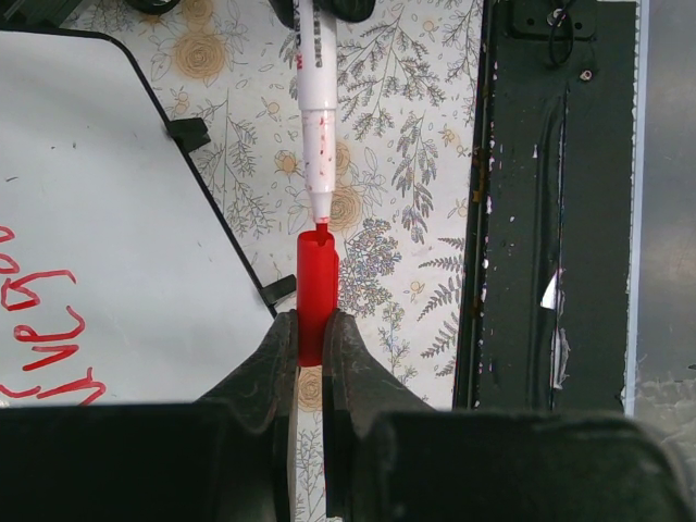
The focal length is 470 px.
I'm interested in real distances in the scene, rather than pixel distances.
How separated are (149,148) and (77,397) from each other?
0.597 ft

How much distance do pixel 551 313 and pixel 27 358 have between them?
0.368m

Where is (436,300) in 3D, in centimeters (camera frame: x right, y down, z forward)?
(7.2, 3.3, 38.6)

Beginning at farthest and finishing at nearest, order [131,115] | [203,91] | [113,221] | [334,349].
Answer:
[203,91] → [131,115] → [113,221] → [334,349]

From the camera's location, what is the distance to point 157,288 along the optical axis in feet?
0.961

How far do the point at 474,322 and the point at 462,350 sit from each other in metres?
0.025

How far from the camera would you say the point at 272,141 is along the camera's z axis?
1.271 feet

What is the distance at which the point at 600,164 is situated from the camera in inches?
15.74

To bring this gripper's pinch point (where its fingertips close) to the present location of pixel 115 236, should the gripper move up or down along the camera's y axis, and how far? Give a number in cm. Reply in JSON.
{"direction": "up", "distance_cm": 3.6}

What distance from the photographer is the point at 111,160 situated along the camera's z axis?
1.006 ft

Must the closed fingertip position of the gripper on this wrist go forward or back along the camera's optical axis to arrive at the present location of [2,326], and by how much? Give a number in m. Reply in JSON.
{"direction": "forward", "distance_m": 0.075}

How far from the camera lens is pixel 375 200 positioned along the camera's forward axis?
15.32 inches

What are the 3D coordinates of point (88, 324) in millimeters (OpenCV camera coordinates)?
(-146, 36, 254)

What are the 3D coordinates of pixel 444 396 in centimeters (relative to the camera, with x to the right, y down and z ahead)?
(7.8, 11.0, 38.1)

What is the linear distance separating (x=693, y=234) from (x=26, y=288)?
0.488 meters

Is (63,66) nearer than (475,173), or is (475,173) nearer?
(63,66)

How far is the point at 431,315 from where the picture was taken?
385 millimetres

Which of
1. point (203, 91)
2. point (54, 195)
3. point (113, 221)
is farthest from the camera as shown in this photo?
point (203, 91)

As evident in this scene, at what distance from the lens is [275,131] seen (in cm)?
38.8

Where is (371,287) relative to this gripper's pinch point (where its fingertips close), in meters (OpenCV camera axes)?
(0.028, 0.001, 0.235)

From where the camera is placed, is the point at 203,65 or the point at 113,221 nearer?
the point at 113,221

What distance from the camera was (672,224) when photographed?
15.76 inches

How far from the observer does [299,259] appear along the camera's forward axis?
0.453 ft

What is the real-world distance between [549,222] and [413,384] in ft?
0.575

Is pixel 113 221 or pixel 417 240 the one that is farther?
pixel 417 240

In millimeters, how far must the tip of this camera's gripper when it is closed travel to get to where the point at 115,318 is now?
174

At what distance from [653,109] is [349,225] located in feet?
0.908
